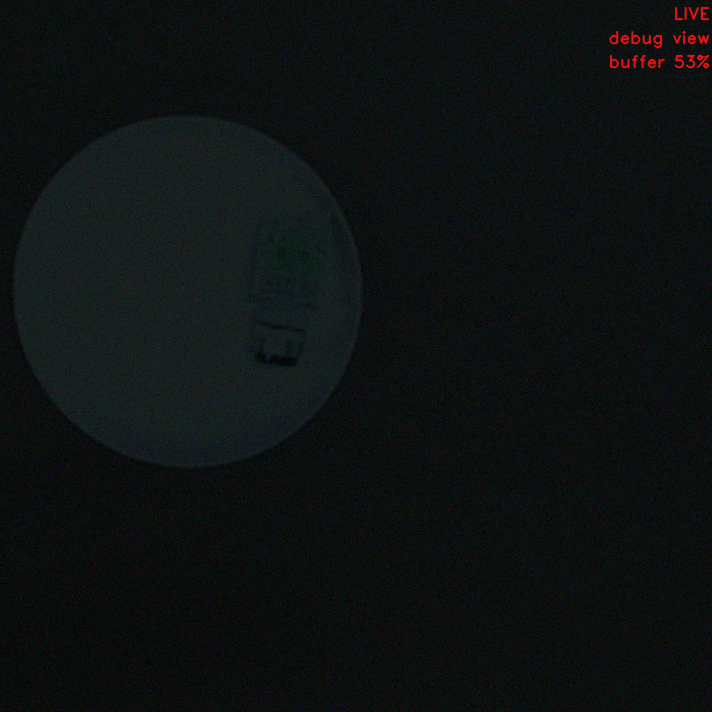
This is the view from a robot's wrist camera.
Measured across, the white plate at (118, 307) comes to 18.4 cm.
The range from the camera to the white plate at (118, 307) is 59.8 cm.
